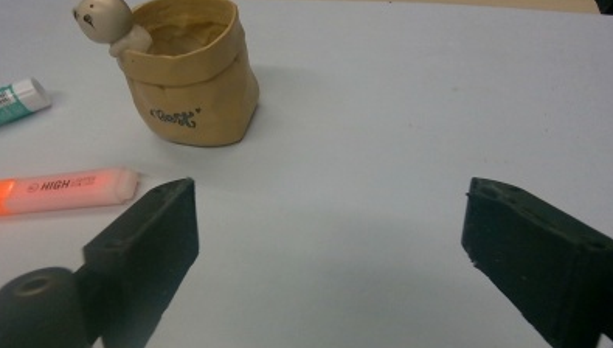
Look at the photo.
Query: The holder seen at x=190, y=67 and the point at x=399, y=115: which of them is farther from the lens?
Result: Farther: the point at x=399, y=115
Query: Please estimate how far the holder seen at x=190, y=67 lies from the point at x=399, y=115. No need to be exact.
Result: I get 14cm.
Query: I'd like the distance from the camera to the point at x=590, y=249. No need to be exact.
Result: Around 6cm.
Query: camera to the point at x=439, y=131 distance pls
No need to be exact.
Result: Estimated at 23cm.
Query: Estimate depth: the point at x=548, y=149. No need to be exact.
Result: 21cm, roughly.
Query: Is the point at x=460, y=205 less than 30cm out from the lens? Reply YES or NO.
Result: YES.
